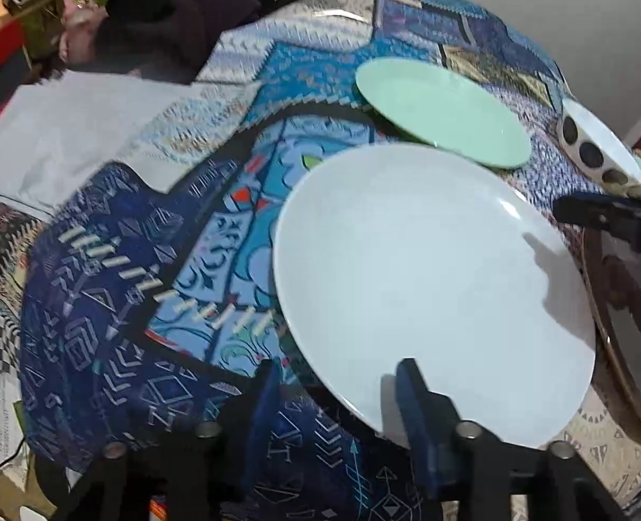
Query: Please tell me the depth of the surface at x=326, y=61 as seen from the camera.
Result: ~0.309m.
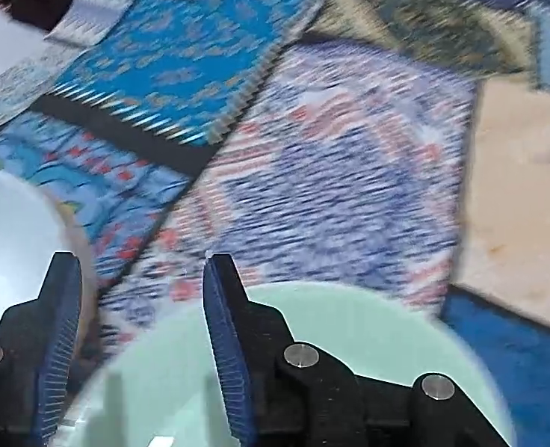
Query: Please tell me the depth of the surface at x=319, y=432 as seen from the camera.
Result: ~0.068m.
